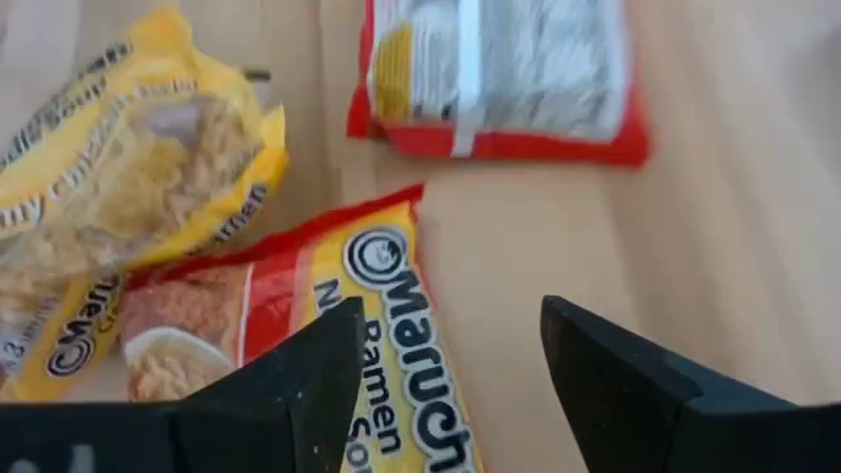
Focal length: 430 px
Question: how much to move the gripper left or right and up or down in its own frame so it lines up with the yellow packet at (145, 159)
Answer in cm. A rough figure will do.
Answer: Shift 11 cm to the left and 3 cm up.

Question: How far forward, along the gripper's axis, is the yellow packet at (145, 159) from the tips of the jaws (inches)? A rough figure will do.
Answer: Approximately 2 in.

